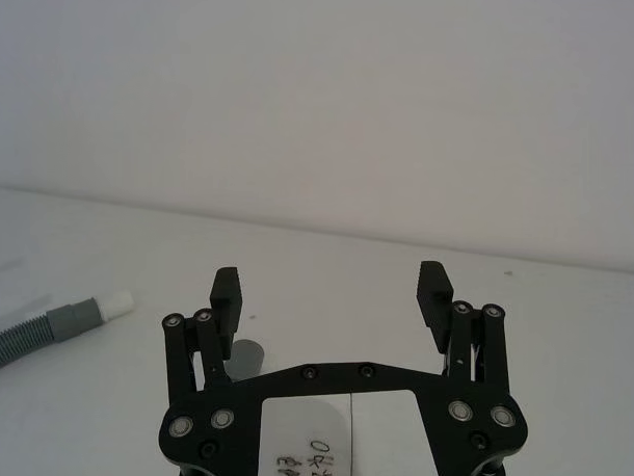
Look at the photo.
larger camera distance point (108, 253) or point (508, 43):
Point (108, 253).
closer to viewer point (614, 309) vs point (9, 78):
Point (614, 309).
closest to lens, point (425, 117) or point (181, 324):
Point (181, 324).
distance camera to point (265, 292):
38 cm.
